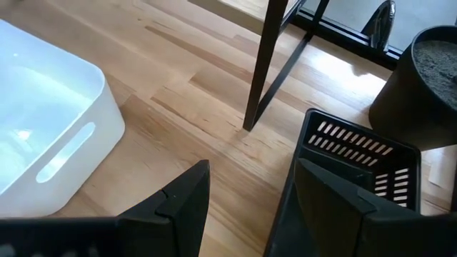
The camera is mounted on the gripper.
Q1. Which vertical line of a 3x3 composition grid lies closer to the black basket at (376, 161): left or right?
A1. right

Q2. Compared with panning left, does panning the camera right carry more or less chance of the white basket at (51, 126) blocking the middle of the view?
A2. less

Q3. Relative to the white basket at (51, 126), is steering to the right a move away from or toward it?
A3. away from

